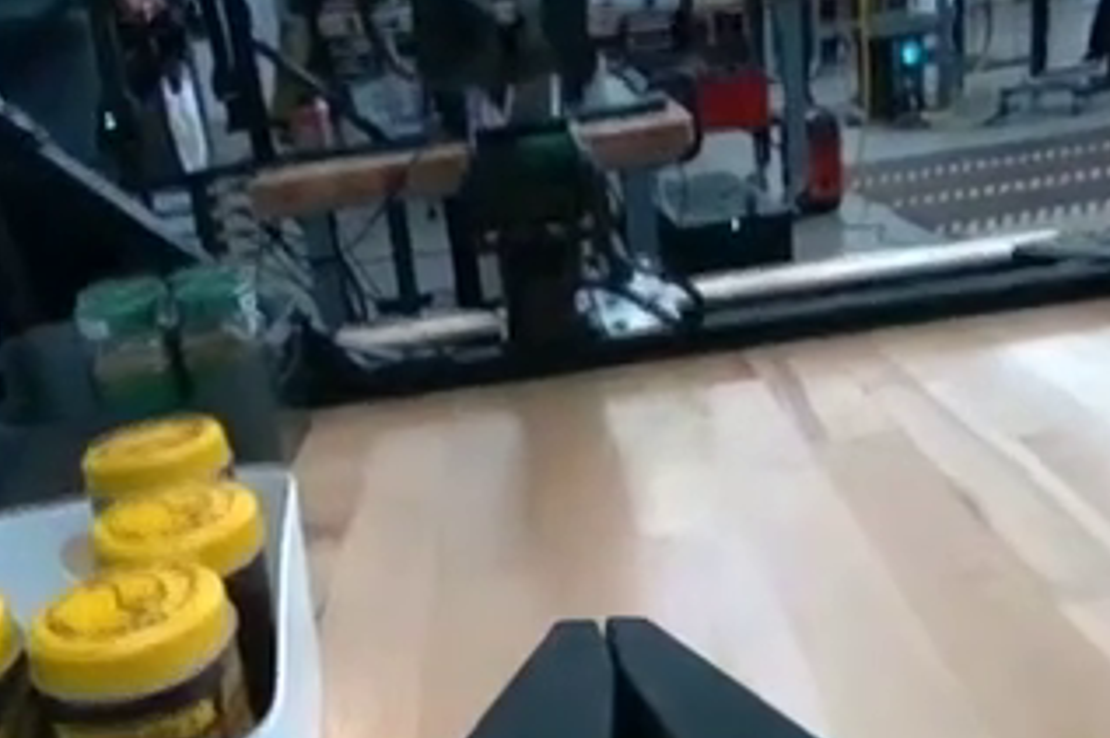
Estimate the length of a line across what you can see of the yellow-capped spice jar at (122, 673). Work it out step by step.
Physical span ≈ 4.8 cm
Edge pixels: (37, 690), (233, 652)
Span in pixels = sqrt((233 - 37)^2 + (690 - 652)^2) = 200 px
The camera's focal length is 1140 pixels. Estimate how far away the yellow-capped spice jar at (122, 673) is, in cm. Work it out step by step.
Depth = focal length * physical span / span in pixels = 1140 * 4.8 / 200 = 27.4 cm
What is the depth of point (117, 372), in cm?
61.8
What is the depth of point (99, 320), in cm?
63.9
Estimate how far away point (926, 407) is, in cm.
58.8
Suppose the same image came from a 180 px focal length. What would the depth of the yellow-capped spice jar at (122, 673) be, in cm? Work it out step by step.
Depth = focal length * physical span / span in pixels = 180 * 4.8 / 200 = 4.3 cm
